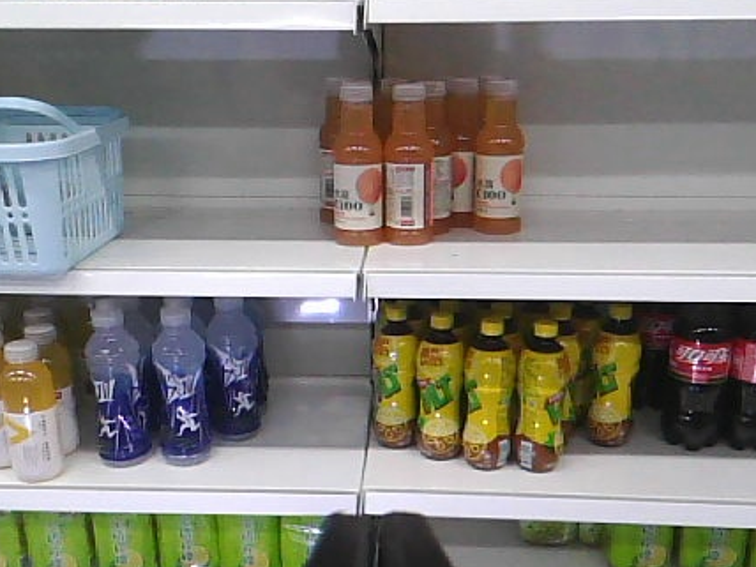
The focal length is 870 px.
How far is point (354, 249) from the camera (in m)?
1.10
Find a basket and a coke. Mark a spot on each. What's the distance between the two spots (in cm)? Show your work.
Basket: at (18, 182), depth ≈ 94.8 cm
Coke: at (698, 352), depth ≈ 116.8 cm
Difference across the image ≈ 83.6 cm
Depth difference = 116.8 - 94.8 = 22.0 cm
Straight-line distance = √(difference across the image² + depth difference²) = √(83.6² + 22.0²) = 86.4 cm
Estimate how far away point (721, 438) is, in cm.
123.5
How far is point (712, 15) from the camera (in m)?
0.88
